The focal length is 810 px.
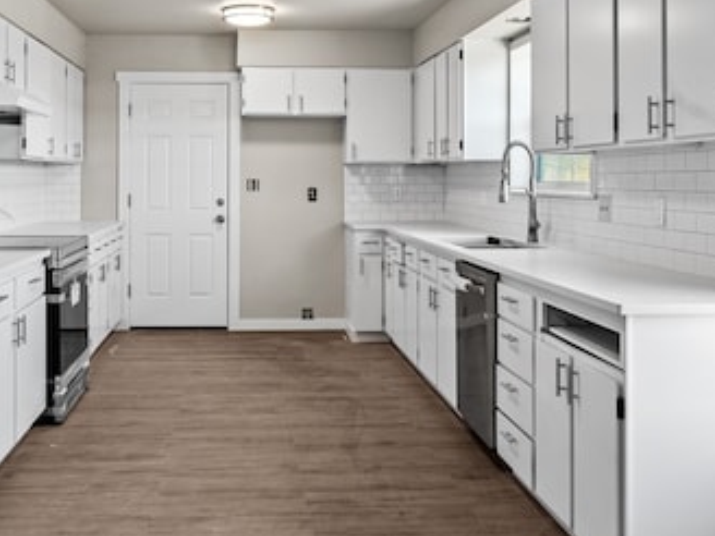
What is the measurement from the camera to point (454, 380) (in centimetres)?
439

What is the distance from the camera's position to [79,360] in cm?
455

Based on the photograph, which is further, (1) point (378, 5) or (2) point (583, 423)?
(1) point (378, 5)

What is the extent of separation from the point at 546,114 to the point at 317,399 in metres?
2.10

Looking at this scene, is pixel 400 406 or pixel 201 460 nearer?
pixel 201 460

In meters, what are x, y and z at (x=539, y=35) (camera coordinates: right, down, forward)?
(0.86, -1.11, 3.87)

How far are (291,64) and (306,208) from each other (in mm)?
1237

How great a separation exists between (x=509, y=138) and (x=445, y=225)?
3.93 feet

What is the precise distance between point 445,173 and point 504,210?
5.18 feet

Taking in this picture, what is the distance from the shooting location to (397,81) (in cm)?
662

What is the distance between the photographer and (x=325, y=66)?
6530 millimetres

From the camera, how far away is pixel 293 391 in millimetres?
4985

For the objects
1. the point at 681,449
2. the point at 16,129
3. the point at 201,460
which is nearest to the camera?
the point at 681,449

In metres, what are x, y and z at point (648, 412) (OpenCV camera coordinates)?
(0.85, 0.42, 2.53)

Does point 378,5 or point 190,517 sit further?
point 378,5

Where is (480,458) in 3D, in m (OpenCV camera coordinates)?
(0.55, 0.87, 3.90)

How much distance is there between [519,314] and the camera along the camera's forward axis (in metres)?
3.36

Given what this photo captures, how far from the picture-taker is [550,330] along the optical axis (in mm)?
3092

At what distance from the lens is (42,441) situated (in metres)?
3.94

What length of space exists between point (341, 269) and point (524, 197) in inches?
91.6

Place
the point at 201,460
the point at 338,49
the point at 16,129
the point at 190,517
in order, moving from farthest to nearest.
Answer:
the point at 338,49
the point at 16,129
the point at 201,460
the point at 190,517

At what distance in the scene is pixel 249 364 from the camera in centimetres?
564

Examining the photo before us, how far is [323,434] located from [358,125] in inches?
124
